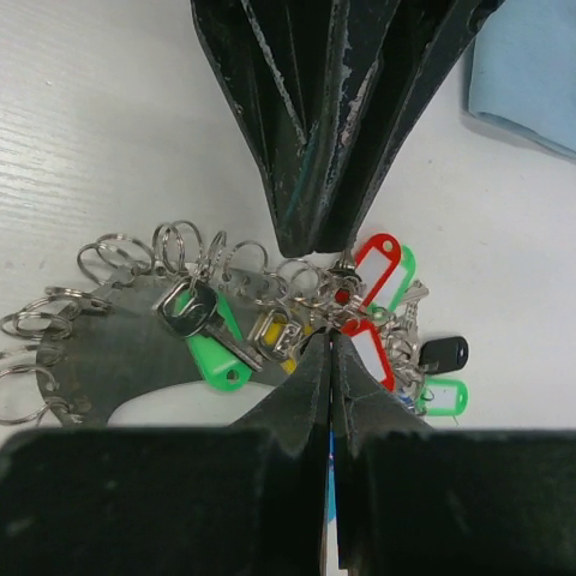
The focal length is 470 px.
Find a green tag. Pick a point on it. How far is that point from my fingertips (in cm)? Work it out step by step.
Where the fingertips would meet: at (332, 342), depth ≈ 14.9 cm
Green tag: at (447, 395), depth ≈ 29.3 cm
Forward = object depth - fingertip depth = 29.3 - 14.9 = 14.4 cm
Right of the fingertips ≈ 7.0 cm
Down from the fingertips ≈ 5.0 cm
Straight-line distance = √(forward² + right² + down²) = √(14.4² + 7.0² + 5.0²) = 16.8 cm
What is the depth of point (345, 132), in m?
0.117
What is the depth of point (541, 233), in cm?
36.7
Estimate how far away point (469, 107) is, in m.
0.307
